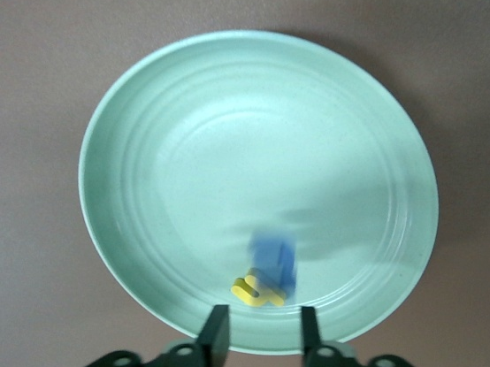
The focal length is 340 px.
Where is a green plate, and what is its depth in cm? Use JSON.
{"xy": [177, 167], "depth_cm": 20.4}
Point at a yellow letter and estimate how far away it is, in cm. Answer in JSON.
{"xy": [256, 292], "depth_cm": 23.3}
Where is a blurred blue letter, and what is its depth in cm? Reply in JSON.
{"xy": [275, 258], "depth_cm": 22.3}
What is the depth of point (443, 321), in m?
0.24
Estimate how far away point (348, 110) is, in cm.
17.4
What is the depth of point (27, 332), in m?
0.29
